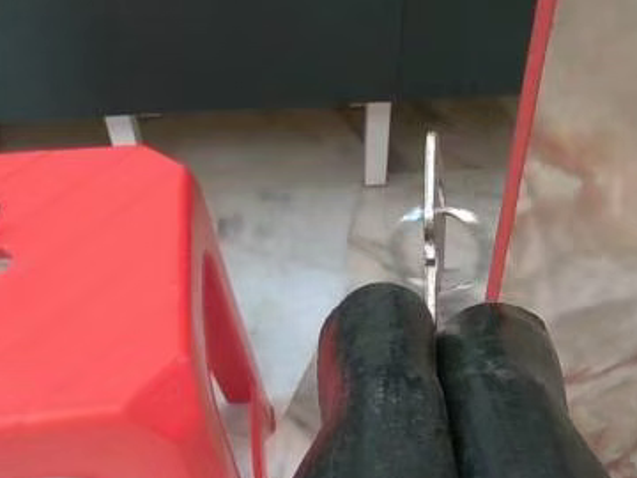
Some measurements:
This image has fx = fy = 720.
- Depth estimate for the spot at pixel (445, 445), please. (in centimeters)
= 6.5
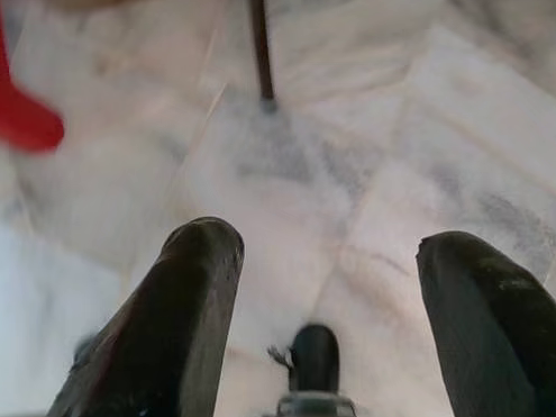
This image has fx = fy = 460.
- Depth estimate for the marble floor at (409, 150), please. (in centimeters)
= 67.8
